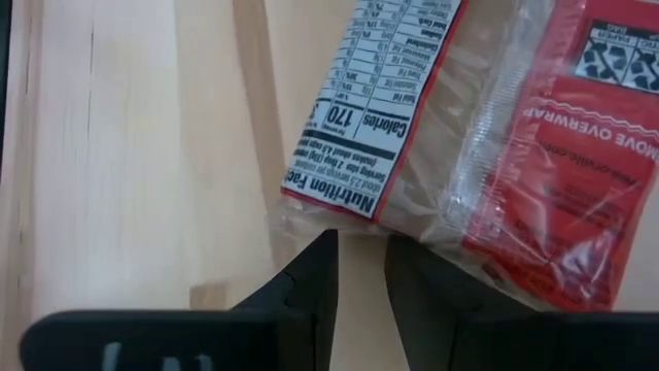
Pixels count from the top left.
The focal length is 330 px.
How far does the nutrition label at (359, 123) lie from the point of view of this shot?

88mm.

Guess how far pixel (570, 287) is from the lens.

72mm.

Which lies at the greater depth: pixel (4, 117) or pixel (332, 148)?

Pixel (4, 117).

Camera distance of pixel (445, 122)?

85mm.

